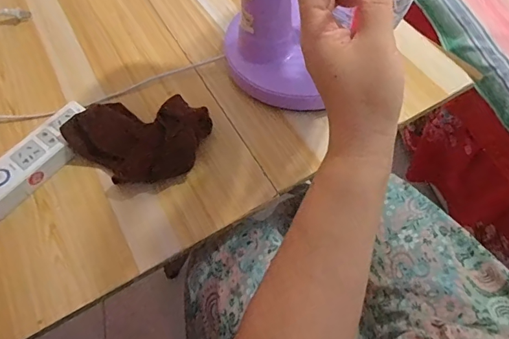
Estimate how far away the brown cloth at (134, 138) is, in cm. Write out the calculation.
Edges: (64, 139), (212, 123)
Real size ≈ 19.4 cm
Size in pixels = √((212 − 64)² + (139 − 123)²) = 149 px
Focal length ≈ 420 px
Depth = focal length × real size / size in pixels = 420 × 19.4 / 149 = 54.7 cm
